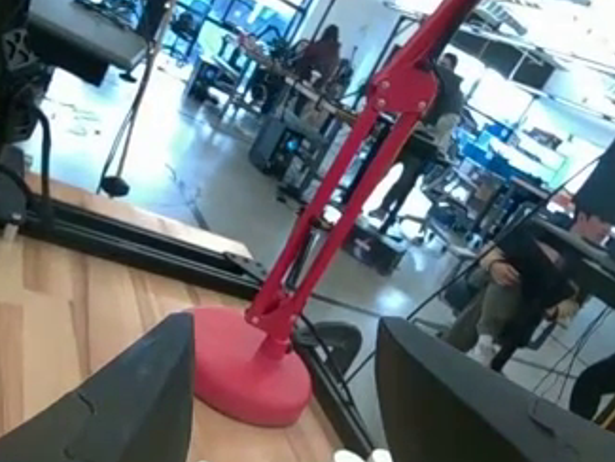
> Which would the camera see as farther away: the surface at (422, 353) or the surface at (277, 125)?
the surface at (277, 125)
> Can you tell me whether the surface at (229, 222) or the surface at (35, 209) is closer to the camera?
the surface at (35, 209)
> What distance is the surface at (307, 16) from the camera at? Give it in m.
about 5.44 m
> Which would the camera see as farther away: the surface at (72, 235) or the surface at (279, 89)?
the surface at (279, 89)
